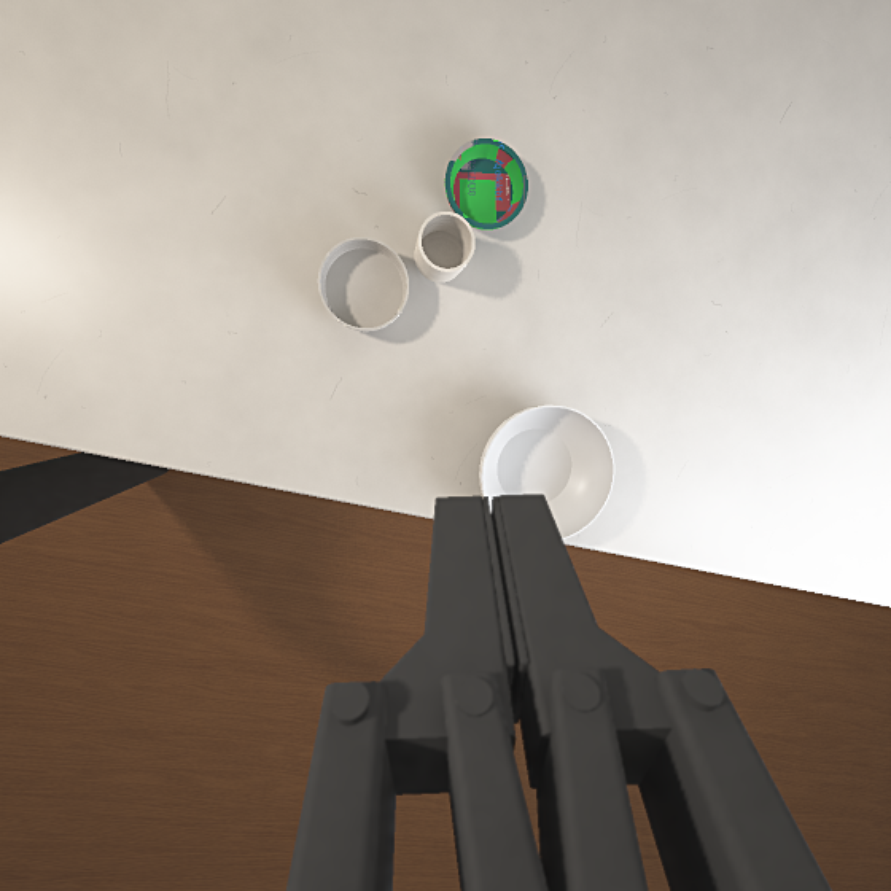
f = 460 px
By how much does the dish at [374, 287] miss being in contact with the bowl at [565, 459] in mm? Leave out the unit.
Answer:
127
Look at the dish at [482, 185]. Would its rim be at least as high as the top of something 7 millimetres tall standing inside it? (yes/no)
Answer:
Yes
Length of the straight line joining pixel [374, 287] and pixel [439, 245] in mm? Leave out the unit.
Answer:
68
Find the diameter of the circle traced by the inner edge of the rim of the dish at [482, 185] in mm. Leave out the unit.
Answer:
63
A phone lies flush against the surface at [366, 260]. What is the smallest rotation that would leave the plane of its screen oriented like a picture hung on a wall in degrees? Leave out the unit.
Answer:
90
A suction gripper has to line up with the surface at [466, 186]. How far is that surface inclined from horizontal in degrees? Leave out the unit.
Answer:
0
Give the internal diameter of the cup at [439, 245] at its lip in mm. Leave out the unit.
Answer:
41
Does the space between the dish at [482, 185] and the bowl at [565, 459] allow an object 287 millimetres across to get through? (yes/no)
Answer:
No
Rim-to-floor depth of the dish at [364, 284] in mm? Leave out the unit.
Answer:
19
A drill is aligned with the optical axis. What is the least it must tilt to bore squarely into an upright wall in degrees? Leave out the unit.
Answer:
78
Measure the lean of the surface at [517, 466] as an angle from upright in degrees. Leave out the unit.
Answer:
90
